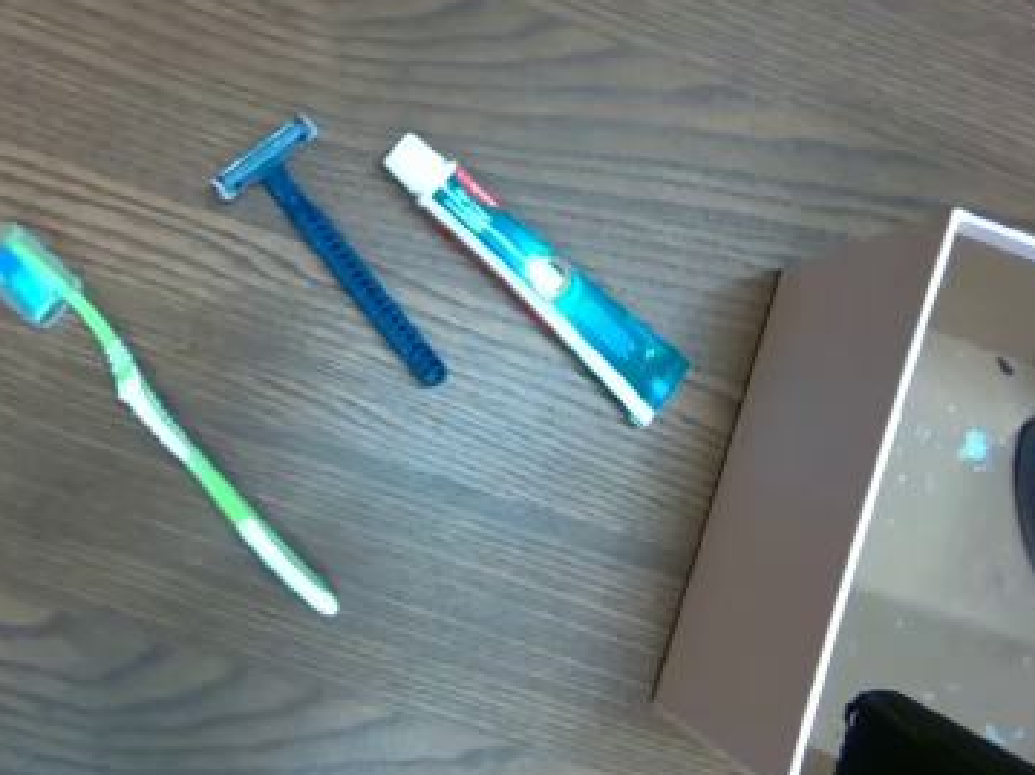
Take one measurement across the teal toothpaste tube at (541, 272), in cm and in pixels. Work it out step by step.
Real size ≈ 14.4 cm
Endpoints: (405, 136), (668, 398)
Apparent size = √((668 - 405)² + (398 - 136)²) = 371 px
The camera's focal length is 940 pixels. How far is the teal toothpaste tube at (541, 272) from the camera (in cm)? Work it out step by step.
Distance = focal length × real size / apparent size = 940 × 14.4 / 371 = 36.5 cm
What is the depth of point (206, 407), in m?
0.357
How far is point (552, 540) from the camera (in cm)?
36.9
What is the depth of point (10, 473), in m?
0.348
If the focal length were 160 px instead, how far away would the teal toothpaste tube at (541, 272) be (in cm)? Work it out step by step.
Distance = focal length × real size / apparent size = 160 × 14.4 / 371 = 6.2 cm
